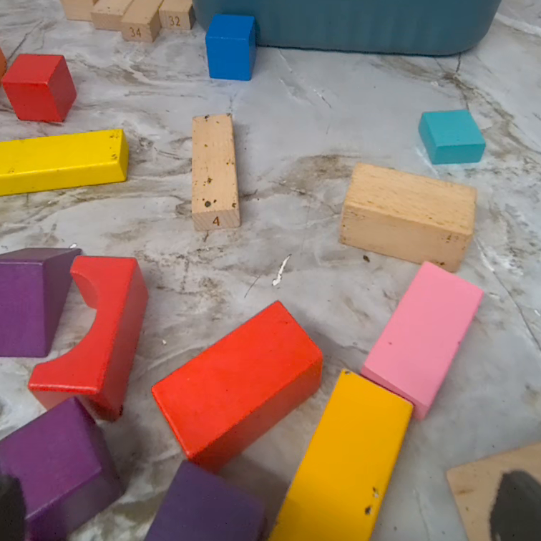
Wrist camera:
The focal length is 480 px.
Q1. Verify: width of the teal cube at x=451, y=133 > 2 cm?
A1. yes

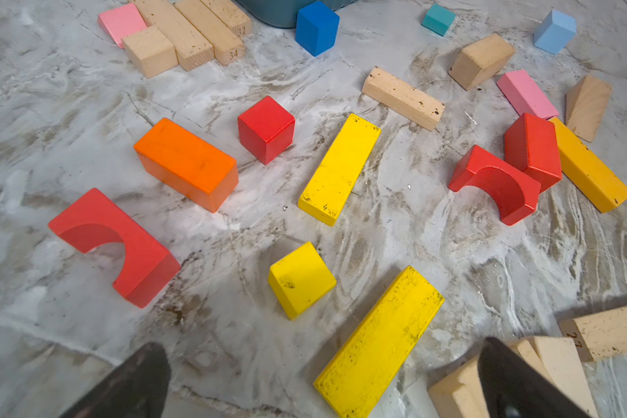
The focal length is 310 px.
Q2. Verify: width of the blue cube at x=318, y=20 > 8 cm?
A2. no

